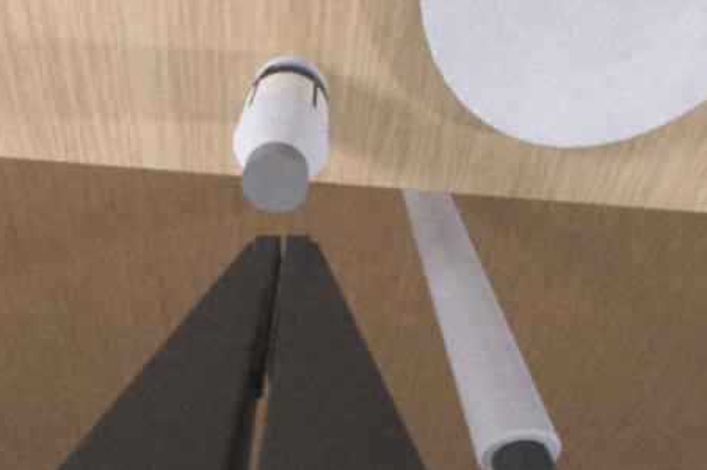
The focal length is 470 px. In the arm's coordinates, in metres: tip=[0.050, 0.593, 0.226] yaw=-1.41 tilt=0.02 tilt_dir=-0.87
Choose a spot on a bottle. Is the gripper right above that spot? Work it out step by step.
Bottle: at (282, 133)
Where the gripper would land: (309, 26)
Error right in the image ≈ -0.009 m
Error up in the image ≈ -0.027 m
Image right, in the arm's axes = (cos(yaw), sin(yaw)) = (cos(-1.41), sin(-1.41)) = (0.160, -0.987)
Image up, in the arm's axes = (-sin(yaw), cos(yaw)) = (0.987, 0.160)
Move = error right · image right + error up · image up = -0.009 · (0.160, -0.987) + (-0.027) · (0.987, 0.160) = (-0.028, 0.005) m
Goal = tip + move = (0.050, 0.593) + (-0.028, 0.005) = (0.022, 0.598) m
Length of the move = √((-0.028)² + 0.005²) = 0.028 m
Lined up (within 0.02 m)? 0.028 ≥ 0.02, so no
